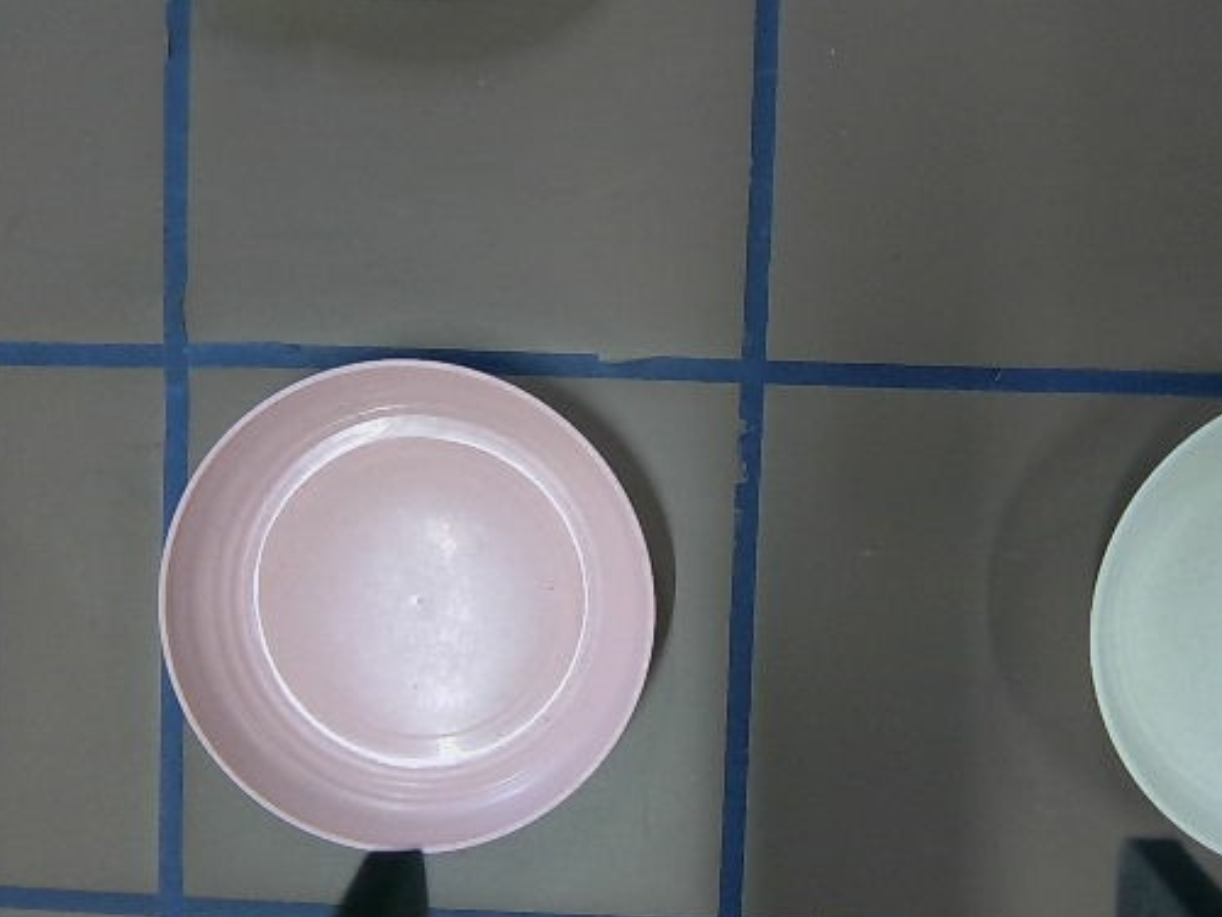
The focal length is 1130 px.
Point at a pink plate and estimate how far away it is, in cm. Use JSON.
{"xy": [408, 586], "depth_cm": 48.3}
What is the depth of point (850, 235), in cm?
47.1
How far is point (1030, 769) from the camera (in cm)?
48.2
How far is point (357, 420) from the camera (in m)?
0.471
